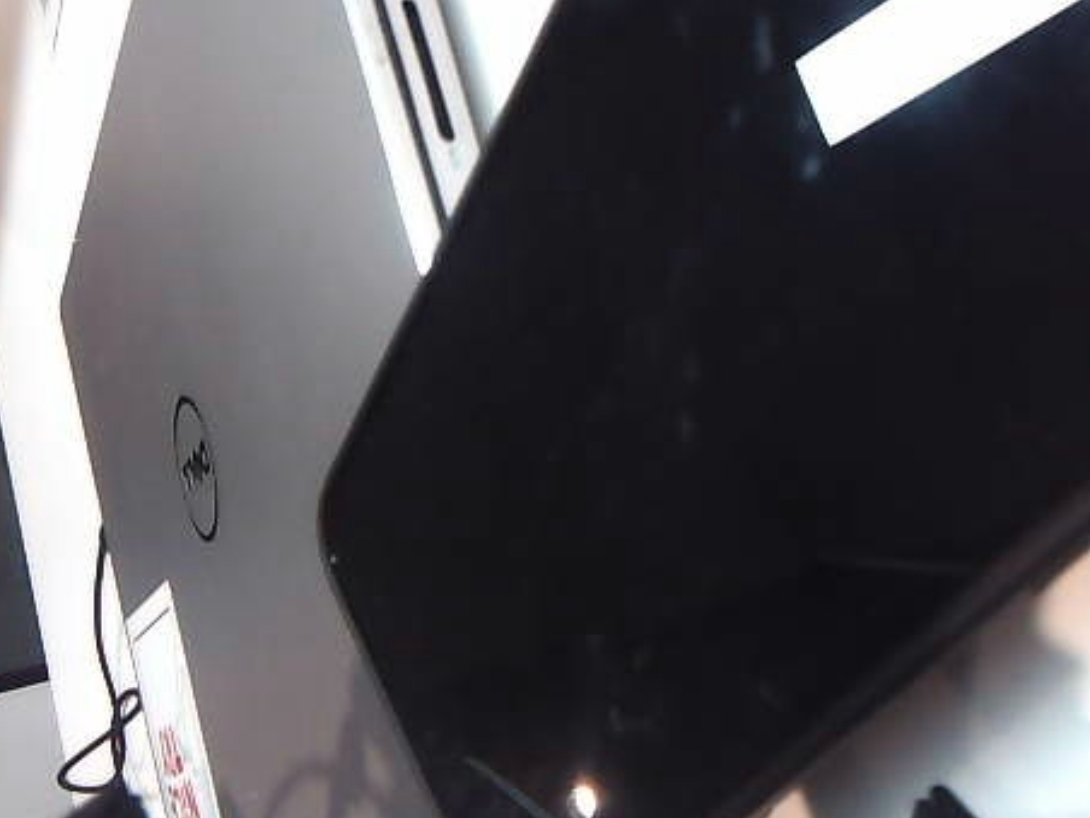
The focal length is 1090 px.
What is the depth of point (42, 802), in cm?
252.4
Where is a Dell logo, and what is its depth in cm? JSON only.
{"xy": [194, 445], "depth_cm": 29.5}
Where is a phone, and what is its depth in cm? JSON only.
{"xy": [760, 380], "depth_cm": 10.9}
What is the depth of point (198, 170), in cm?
25.5
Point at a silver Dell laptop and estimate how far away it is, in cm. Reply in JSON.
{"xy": [283, 160], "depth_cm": 20.9}
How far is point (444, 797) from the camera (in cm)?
16.0
